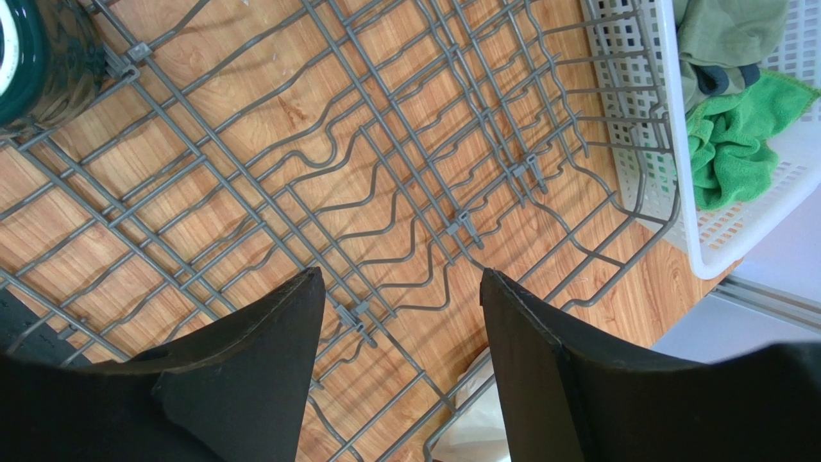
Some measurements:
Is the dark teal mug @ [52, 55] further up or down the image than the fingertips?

up

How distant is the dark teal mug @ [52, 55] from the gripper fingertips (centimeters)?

approx 16.4 centimeters

